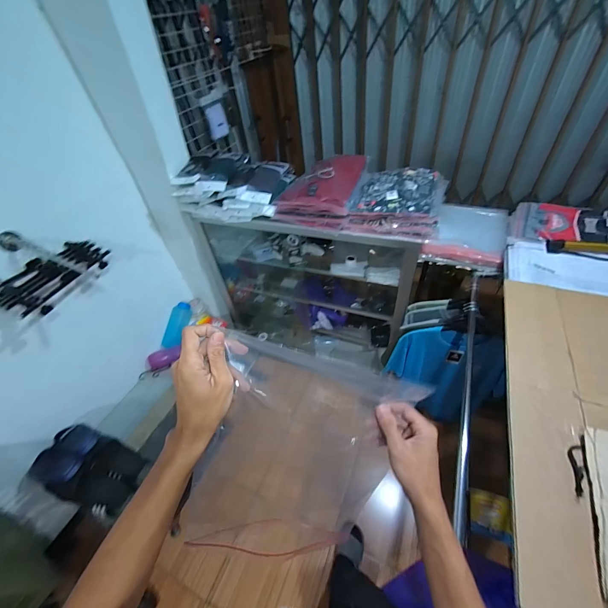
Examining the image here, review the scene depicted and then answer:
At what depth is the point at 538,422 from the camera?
1.858 feet

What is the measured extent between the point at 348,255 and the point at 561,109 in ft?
4.599

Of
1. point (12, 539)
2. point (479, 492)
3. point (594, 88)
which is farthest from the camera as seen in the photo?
point (594, 88)

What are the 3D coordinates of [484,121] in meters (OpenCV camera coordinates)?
(1.041, -1.053, 1.624)

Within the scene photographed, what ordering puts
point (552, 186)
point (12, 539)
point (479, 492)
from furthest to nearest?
point (552, 186), point (479, 492), point (12, 539)

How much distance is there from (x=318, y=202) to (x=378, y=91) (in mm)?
1270

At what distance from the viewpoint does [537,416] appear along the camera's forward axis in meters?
0.572

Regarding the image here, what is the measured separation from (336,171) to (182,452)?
3.529 feet

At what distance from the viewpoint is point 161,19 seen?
118.2cm

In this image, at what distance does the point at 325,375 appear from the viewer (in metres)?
1.716

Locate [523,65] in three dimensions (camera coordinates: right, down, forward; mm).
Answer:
(1101, -1198, 1415)

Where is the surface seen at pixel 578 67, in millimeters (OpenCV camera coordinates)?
(1303, -1122, 1341)

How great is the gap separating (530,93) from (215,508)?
8.769 ft

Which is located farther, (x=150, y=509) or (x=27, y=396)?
(x=27, y=396)

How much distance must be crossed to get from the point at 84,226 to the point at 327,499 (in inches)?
65.93

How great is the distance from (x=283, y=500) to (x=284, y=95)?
97.93 inches

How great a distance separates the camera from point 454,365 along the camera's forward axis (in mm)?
1143

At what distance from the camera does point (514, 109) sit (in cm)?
153.7

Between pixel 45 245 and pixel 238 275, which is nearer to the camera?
pixel 45 245

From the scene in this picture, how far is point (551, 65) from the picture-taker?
1.371 meters

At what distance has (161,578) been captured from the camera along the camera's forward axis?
115.7 centimetres

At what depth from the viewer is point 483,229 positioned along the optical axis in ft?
4.297

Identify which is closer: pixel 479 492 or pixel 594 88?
pixel 479 492
